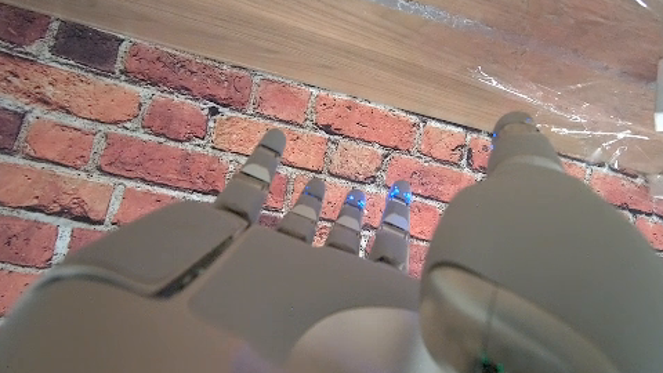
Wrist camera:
Distance between the point at (169, 192) and the cellophane @ (611, 68) please
=> Roughly 23.9 inches.
Between the point at (111, 130) and the point at (441, 8), how far is it?
=> Estimated: 19.9 inches.
Where along the depth axis is the point at (232, 141), counting from the camera?
=> Its depth is about 20.7 inches.
Depth comparison between the point at (169, 192) and the cellophane @ (611, 68): which is farther?
=> It would be the point at (169, 192).
Estimate depth: the point at (468, 86).
=> Roughly 15.9 inches from the viewpoint.
Please compare the point at (111, 130) and the point at (557, 39) and say which is nearer to the camera.
=> The point at (557, 39) is in front.
